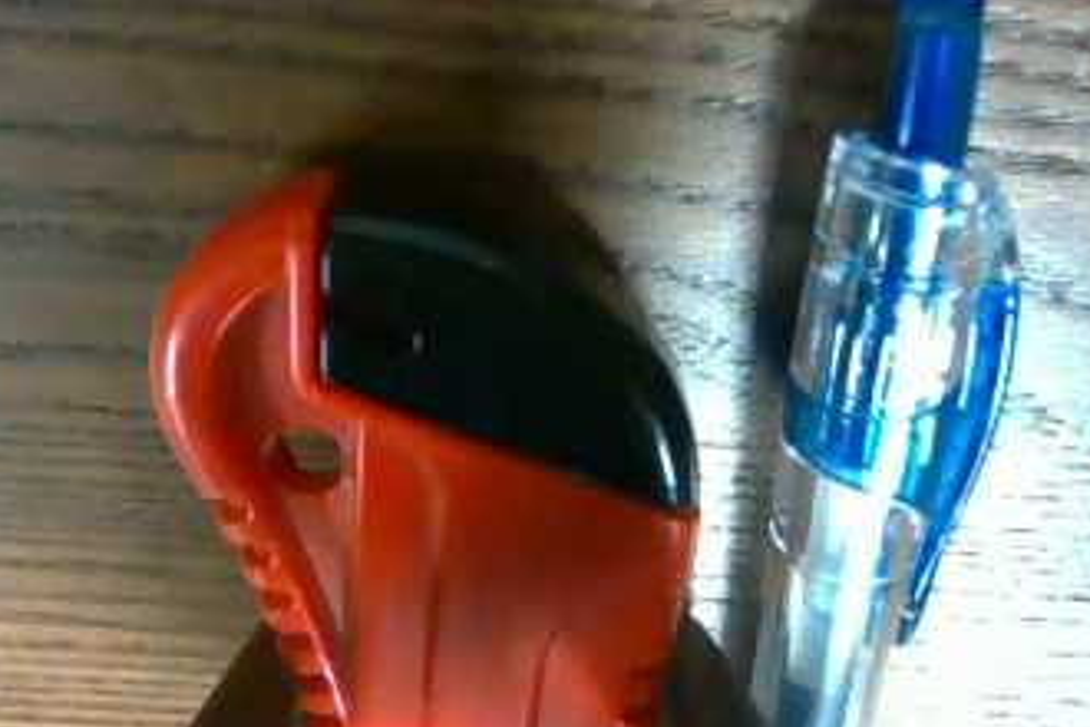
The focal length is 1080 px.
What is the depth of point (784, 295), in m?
0.08
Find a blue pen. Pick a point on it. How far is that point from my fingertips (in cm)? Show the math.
Where the fingertips would meet: pixel (480, 664), depth: about 9.5 cm
Blue pen: pixel (900, 368), depth: about 7.2 cm
Ahead = object depth - fingertip depth = 7.2 - 9.5 = -2.3 cm
Right of the fingertips: about 2.8 cm
Down from the fingertips: about -2.8 cm
Distance = sqrt(ahead^2 + right^2 + down^2) = sqrt((-2.3)^2 + 2.8^2 + (-2.8)^2) = 4.6 cm
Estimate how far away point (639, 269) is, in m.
0.08
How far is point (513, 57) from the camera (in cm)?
7.2
